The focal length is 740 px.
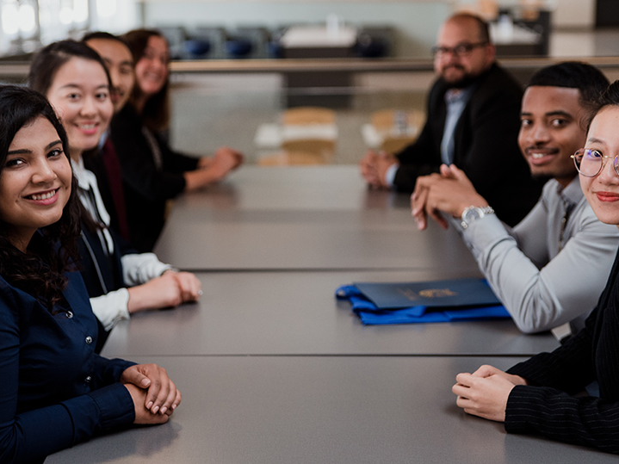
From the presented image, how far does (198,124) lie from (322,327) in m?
3.10

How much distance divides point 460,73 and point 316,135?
1.67 metres

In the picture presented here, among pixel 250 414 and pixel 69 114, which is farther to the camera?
pixel 69 114

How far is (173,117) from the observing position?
4402 mm

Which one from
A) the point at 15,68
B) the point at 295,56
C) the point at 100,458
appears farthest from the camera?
the point at 295,56

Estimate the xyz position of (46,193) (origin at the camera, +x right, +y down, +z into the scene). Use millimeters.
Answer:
(-422, -62, 1187)

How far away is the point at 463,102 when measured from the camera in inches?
125

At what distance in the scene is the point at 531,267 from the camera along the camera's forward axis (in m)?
1.61

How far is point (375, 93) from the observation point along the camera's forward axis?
447 centimetres

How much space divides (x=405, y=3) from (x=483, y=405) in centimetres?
1149

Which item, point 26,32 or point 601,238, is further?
point 26,32

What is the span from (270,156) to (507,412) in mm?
3638

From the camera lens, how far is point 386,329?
159cm

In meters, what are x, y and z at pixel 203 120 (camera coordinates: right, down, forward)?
(-0.64, -0.67, 4.48)

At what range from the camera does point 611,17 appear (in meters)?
17.4

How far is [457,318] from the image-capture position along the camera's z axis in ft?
5.37

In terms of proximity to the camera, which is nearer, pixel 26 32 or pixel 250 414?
pixel 250 414

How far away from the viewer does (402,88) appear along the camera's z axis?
4605mm

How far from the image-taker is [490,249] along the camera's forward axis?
1.68 m

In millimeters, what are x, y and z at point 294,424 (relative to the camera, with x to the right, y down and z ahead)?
(-23, 304, 1171)

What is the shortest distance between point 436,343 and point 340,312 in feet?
0.88

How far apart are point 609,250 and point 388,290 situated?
0.50 m

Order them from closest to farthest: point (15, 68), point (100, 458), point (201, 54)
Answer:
point (100, 458)
point (15, 68)
point (201, 54)
